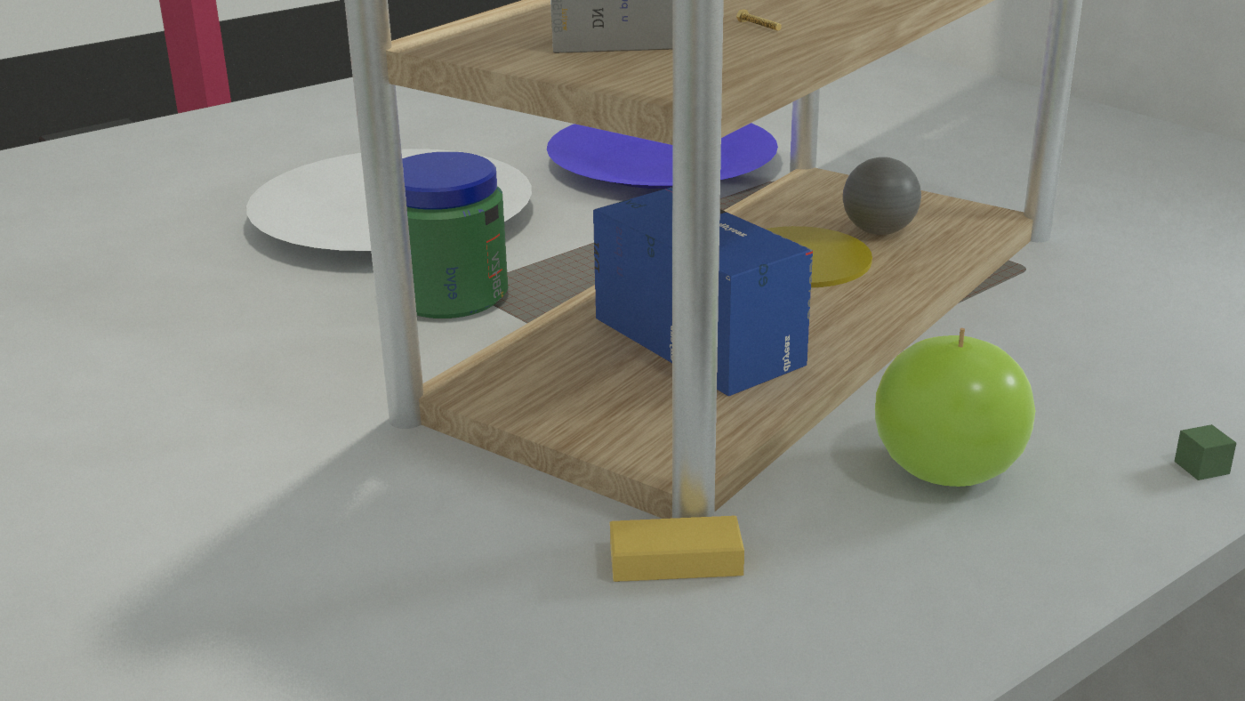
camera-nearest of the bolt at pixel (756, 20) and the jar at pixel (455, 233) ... The bolt.
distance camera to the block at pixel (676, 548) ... 681 millimetres.
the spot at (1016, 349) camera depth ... 901 millimetres.
